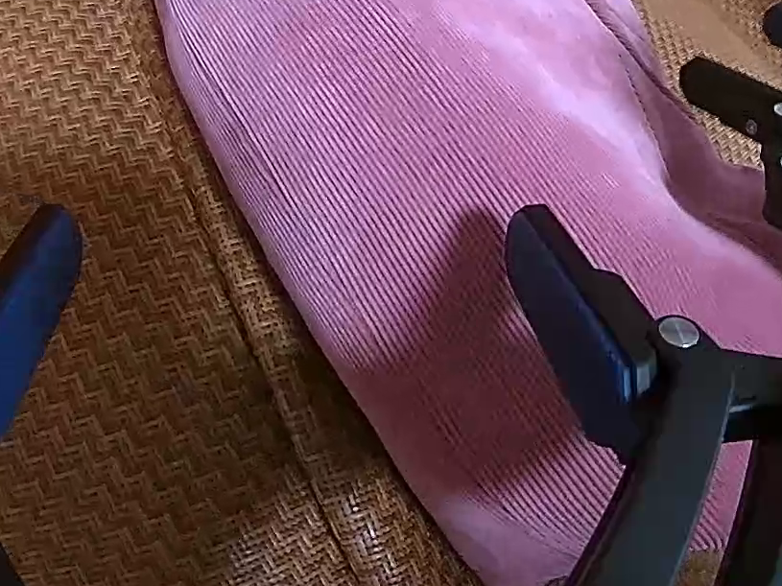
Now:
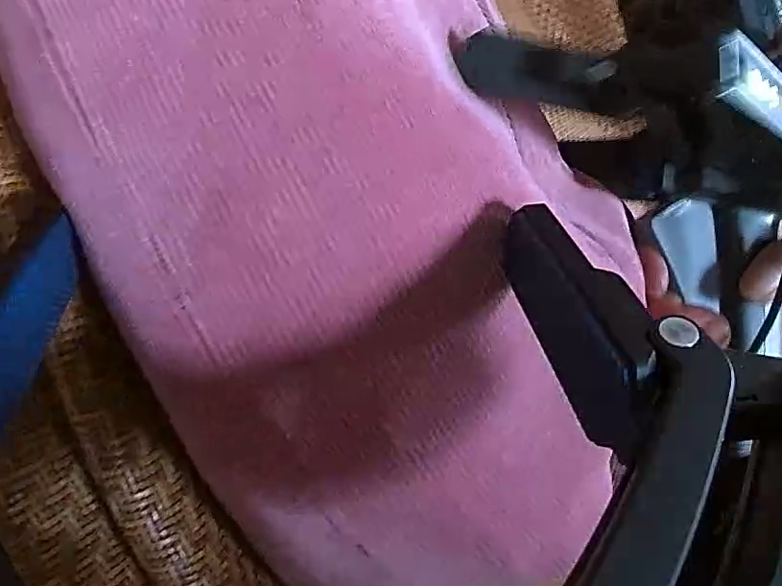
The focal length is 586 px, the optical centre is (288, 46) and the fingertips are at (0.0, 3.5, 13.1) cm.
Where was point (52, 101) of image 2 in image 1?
[252, 176]
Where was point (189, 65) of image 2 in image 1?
[344, 135]
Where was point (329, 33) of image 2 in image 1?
[444, 90]
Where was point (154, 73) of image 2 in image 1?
[320, 145]
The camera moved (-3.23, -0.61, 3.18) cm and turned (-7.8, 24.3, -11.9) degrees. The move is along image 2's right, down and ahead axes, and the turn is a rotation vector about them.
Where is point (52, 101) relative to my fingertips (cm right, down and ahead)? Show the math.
Same point in image 1: (252, 176)
Lens distortion: too large to triangulate
Depth ≈ 11.1 cm
Right of the camera ≈ -4.8 cm
Down from the camera ≈ 1.1 cm
Offset = (right, down, depth) − fingertips = (-4.8, 1.1, 11.1) − (0.0, 3.5, 13.1) = (-4.8, -2.4, -2.0) cm
Between the fingers? no
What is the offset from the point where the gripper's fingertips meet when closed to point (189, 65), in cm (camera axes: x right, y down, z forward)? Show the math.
Same point in image 1: (344, 135)
Lens distortion: small
With the camera's turn undone = (344, 135) rotated by (7.8, -24.3, 11.9) degrees = (78, 40)
Parallax in x = 78 − 189 = -111 px
Pixels from centre = 78 − 288 = -210 px
Depth = (focal length × move right − pixels from centre × move ahead) / parallax = (586 × (-3.23) − (-210) × 3.18) / (-111) = (-1892.78 − (-667.8)) / (-111) = -1224.98 / (-111) = 11.0 cm
Right of the camera = (x − centre x) × depth / focal length = (189 − 288) × 11.0 / 586 = -1.9 cm
Down from the camera = (y − centre y) × depth / focal length = (65 − 46) × 11.0 / 586 = 0.4 cm
Offset = (right, down, depth) − fingertips = (-1.9, 0.4, 11.0) − (0.0, 3.5, 13.1) = (-1.9, -3.1, -2.1) cm
Between the fingers? no
